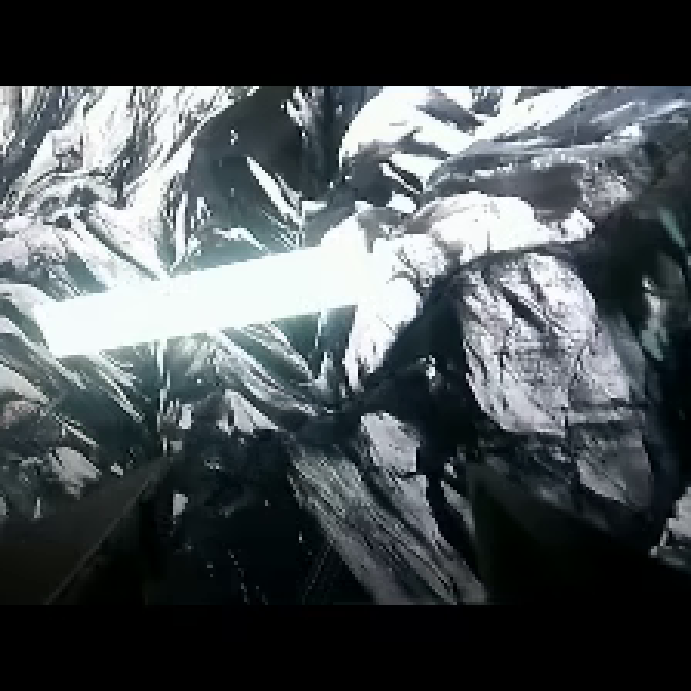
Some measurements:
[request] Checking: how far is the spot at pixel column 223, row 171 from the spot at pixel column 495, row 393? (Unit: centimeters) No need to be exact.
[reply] ~15 centimeters
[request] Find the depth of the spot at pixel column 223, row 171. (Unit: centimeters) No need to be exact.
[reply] ~31 centimeters
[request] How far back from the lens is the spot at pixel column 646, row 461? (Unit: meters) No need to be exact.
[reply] ~0.30 meters
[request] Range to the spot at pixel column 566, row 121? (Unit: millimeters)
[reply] ~264 millimeters
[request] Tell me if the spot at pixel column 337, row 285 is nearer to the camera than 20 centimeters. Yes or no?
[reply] no
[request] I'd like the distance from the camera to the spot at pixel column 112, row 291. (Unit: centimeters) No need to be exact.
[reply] ~35 centimeters
